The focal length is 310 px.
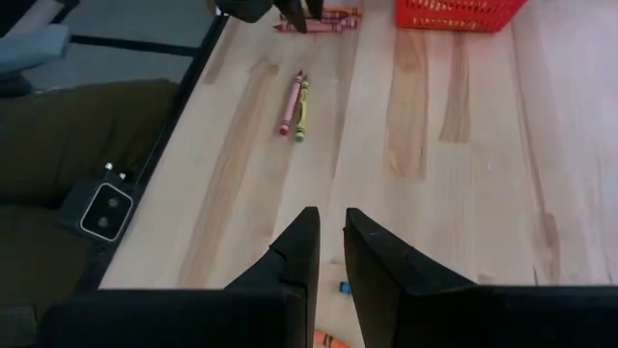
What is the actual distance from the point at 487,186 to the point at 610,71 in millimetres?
217

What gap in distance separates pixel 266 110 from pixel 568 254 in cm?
31.2

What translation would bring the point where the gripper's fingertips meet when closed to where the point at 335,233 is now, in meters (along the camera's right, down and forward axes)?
(0.015, 0.037, 0.173)

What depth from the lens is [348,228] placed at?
98mm

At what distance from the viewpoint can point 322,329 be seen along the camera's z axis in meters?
0.246

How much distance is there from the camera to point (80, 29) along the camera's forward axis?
1881 millimetres

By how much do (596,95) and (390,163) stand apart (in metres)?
0.239

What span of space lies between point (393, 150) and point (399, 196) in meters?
0.051

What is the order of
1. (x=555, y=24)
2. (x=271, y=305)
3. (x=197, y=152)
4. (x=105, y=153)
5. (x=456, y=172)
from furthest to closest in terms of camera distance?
1. (x=105, y=153)
2. (x=555, y=24)
3. (x=197, y=152)
4. (x=456, y=172)
5. (x=271, y=305)

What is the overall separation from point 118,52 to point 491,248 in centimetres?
205.8

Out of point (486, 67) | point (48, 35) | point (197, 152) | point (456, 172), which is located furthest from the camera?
point (48, 35)

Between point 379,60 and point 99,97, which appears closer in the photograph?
point 379,60

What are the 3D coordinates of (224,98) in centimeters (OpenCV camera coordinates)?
(-9.7, -8.6, 37.0)

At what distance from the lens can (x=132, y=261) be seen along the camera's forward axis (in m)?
0.282

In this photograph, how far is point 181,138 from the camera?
346mm

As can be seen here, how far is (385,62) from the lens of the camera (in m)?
0.379

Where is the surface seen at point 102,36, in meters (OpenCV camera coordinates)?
(-1.205, -0.797, 1.834)

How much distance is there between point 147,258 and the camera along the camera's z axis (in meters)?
0.283

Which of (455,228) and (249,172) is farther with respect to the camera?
(249,172)

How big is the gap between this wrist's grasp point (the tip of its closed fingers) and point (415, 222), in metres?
0.194

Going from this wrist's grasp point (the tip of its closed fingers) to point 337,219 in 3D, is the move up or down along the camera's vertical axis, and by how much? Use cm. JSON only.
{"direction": "down", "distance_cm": 2.6}

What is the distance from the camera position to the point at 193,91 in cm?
37.9

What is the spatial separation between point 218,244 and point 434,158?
222 mm

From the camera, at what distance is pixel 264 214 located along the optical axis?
296 mm

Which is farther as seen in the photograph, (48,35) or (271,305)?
(48,35)

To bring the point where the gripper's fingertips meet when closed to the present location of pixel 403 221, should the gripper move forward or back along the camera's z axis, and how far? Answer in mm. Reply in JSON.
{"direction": "forward", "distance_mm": 173}

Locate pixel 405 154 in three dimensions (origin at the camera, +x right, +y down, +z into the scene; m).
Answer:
(0.099, -0.017, 0.316)
